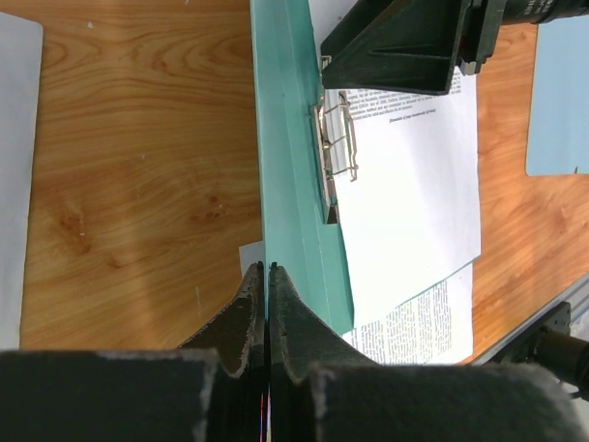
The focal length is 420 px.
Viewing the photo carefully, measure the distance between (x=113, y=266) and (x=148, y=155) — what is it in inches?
2.85

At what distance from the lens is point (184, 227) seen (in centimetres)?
27.7

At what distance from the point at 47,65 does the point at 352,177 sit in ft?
0.769

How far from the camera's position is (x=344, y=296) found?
0.374 m

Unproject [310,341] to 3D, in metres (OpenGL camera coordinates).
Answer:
(0.003, -0.023, -0.081)

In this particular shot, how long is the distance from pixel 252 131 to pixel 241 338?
0.235m

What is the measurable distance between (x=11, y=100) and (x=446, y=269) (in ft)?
1.372

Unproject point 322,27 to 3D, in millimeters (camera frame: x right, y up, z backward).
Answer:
(21, 148, -320)

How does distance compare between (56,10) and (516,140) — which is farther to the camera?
(516,140)

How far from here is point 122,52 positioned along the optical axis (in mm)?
240

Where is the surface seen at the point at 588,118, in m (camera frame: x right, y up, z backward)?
(0.428, 0.150, -0.629)

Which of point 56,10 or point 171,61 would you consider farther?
point 171,61

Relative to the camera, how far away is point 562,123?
584 millimetres

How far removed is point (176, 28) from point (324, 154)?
14.0cm

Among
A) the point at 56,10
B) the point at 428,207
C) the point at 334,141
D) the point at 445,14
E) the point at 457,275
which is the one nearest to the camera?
the point at 56,10

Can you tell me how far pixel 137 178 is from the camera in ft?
0.837

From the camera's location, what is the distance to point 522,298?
0.580 meters

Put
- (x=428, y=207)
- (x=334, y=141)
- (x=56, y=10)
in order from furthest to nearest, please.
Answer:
(x=428, y=207) > (x=334, y=141) > (x=56, y=10)

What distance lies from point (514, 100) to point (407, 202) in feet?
0.710

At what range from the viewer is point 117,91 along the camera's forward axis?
24.2cm

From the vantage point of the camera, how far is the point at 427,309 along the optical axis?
1.486 ft

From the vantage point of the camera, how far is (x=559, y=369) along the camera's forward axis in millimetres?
567

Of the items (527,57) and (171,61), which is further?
(527,57)
